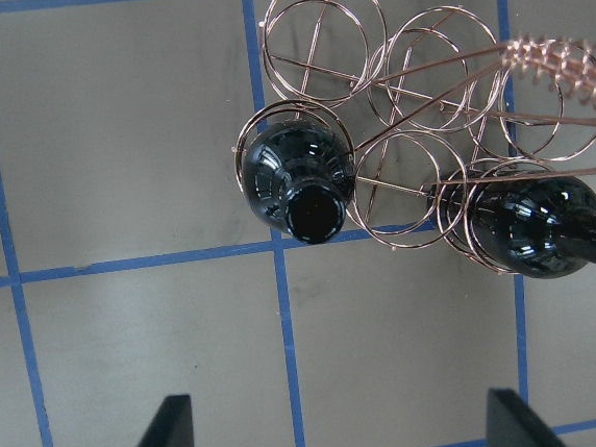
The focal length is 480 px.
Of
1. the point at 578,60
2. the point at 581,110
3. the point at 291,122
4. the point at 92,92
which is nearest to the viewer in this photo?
the point at 578,60

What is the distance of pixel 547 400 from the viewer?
0.504 meters

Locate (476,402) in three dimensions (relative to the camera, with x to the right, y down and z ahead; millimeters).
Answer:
(186, 186, 498)

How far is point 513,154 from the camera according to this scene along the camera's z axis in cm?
46.5

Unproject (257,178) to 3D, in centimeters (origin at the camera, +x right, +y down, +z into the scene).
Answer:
(-2.4, -2.7, 28.8)

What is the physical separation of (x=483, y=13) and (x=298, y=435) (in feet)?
1.471

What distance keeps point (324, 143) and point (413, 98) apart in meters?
0.202

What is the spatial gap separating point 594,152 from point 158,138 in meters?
0.422

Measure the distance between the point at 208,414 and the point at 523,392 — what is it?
0.325 metres

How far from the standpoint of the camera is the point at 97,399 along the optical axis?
0.469m

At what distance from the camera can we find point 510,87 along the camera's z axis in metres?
0.457

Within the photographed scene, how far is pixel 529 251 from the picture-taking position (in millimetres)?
306

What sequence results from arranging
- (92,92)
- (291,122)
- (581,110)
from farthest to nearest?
(581,110), (92,92), (291,122)

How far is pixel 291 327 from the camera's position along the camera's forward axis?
47.3 cm

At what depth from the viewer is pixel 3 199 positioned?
43.7cm

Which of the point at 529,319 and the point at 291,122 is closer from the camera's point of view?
the point at 291,122

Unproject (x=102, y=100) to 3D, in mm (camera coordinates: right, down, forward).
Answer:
(-174, -110, 431)

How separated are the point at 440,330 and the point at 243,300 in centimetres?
20.0

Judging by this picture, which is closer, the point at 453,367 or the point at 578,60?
the point at 578,60

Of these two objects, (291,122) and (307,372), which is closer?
(291,122)

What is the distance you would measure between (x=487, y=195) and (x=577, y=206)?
6.3 cm

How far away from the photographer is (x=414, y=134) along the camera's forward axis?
1.495 ft

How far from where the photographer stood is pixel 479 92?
17.77 inches
